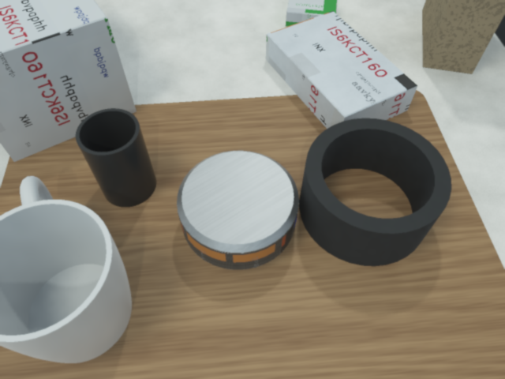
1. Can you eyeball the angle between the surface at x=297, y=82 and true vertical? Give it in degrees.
0
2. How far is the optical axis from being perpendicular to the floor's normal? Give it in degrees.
55
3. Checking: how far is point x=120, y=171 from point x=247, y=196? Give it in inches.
3.5
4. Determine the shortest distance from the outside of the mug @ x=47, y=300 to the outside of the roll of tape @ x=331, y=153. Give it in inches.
5.0
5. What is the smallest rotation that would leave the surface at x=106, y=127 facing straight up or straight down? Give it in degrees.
90
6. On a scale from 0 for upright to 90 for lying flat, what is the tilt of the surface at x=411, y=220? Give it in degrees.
90
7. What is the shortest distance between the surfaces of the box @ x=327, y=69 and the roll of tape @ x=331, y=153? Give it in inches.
0.7
